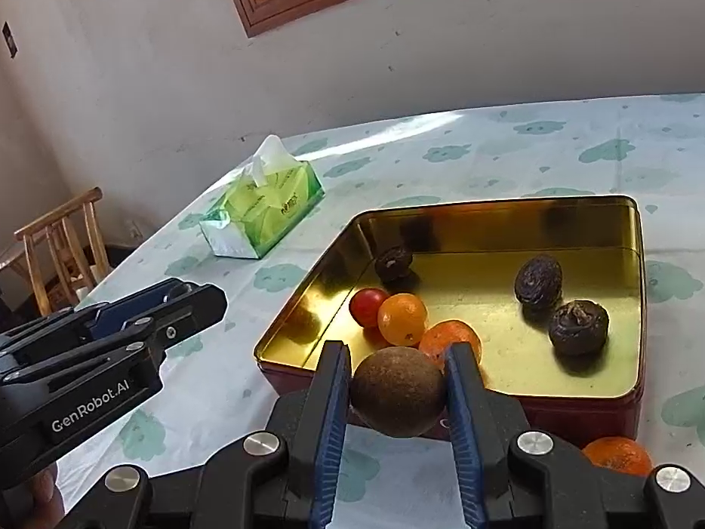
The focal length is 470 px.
distant one of the red fruit @ <363, 308>, the round brown fruit @ <397, 389> ... the red fruit
object length the green tissue pack @ <267, 198> ... 14.8cm
